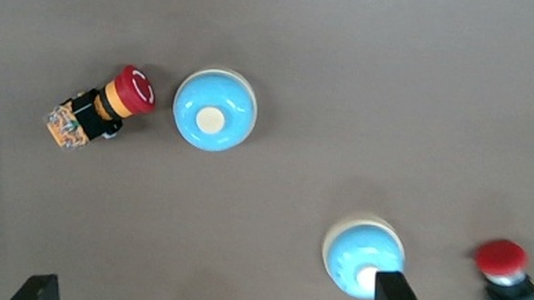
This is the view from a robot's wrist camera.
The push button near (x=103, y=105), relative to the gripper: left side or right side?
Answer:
left
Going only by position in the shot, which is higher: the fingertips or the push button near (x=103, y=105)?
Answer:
the push button near (x=103, y=105)
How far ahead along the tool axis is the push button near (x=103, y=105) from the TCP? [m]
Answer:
roughly 0.236 m
